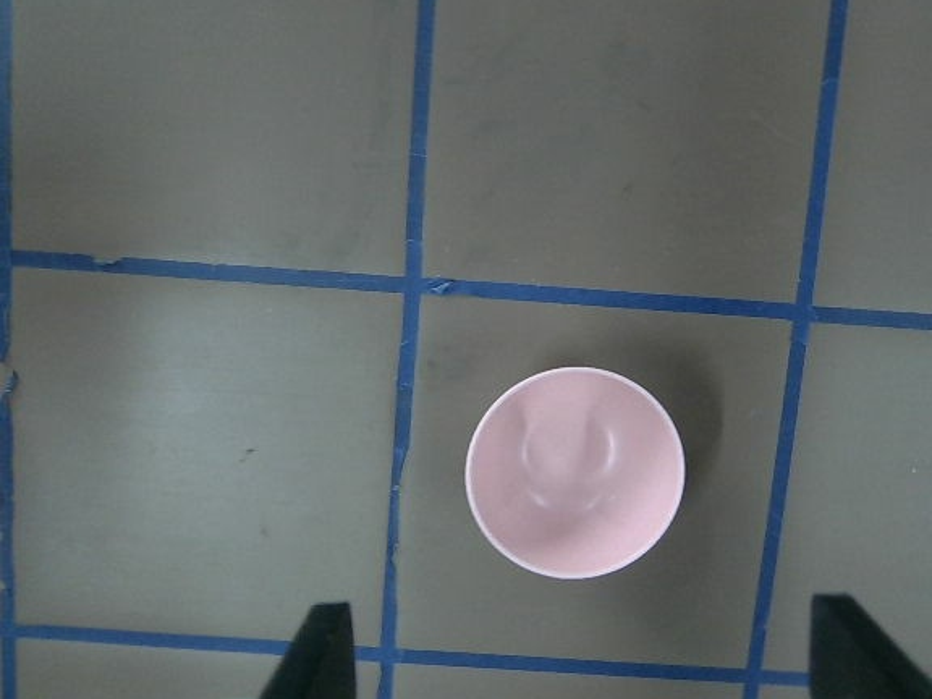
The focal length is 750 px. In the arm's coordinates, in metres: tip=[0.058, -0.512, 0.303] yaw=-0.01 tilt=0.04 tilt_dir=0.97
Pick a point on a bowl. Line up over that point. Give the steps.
Bowl: pixel (573, 476)
Where the gripper would land: (534, 407)
Error right in the picture ≈ 0.023 m
Error up in the picture ≈ -0.045 m
Picture right, in the arm's axes = (cos(yaw), sin(yaw)) = (cos(-0.01), sin(-0.01)) = (1.000, -0.010)
Picture up, in the arm's axes = (-sin(yaw), cos(yaw)) = (0.010, 1.000)
Move = error right · picture right + error up · picture up = 0.023 · (1.000, -0.010) + (-0.045) · (0.010, 1.000) = (0.023, -0.045) m
Target = tip + move = (0.058, -0.512) + (0.023, -0.045) = (0.081, -0.557) m
Length of the move = √(0.023² + (-0.045)²) = 0.051 m
Already lined up (within 0.02 m)? 0.051 ≥ 0.02, so no
